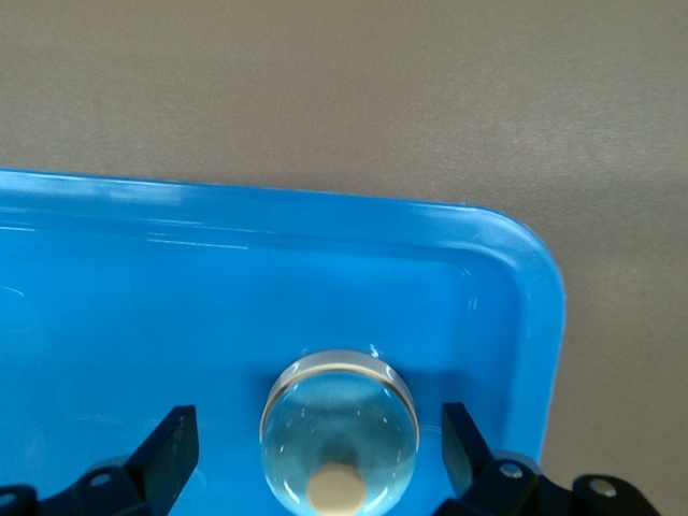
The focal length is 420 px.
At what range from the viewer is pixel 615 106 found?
0.512 feet

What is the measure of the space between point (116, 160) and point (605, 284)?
7.97 inches

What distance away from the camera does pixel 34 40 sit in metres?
0.157

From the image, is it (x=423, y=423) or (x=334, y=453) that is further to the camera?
(x=423, y=423)

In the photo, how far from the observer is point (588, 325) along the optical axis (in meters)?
0.171

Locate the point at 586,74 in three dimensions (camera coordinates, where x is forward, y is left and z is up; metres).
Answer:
(0.154, -0.090, 0.069)

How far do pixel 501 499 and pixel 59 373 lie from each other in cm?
17.9

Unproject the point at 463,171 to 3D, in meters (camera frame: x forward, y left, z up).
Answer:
(0.161, -0.046, 0.034)

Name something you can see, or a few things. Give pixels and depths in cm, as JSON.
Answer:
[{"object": "bell", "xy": [341, 431], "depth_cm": 14.2}]

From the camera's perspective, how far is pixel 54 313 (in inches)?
6.78

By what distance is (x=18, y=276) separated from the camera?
0.557 feet

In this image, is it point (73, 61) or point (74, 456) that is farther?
point (74, 456)

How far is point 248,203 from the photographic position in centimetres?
13.1

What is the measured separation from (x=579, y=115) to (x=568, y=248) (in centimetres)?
5.1

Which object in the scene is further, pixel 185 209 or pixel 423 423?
pixel 423 423

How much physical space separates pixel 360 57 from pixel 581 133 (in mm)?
89

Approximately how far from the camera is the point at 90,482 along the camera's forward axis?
0.332 feet

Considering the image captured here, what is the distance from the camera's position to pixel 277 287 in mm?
167
